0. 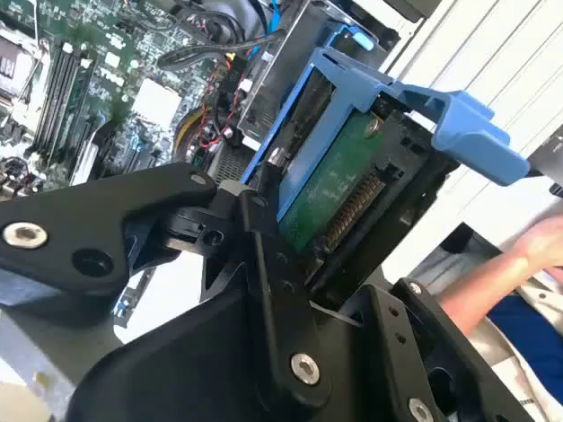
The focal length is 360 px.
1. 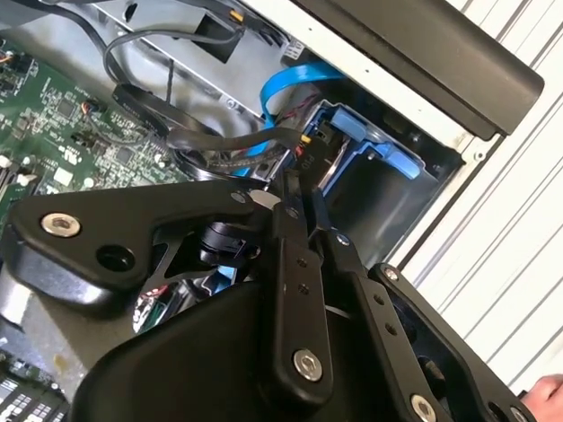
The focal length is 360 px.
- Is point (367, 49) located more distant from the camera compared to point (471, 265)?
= nope
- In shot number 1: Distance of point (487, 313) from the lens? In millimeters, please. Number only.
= 354
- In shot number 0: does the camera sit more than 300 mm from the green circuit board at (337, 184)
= nope
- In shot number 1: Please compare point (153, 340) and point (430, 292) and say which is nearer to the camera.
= point (153, 340)
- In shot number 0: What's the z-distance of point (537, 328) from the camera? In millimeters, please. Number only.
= 717
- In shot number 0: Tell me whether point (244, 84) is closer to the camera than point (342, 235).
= nope
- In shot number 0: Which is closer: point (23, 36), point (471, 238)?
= point (23, 36)
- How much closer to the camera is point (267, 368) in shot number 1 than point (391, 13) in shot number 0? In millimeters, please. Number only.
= 172
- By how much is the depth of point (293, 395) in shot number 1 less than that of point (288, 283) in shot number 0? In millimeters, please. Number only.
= 23
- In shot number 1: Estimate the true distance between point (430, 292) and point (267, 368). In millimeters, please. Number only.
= 326
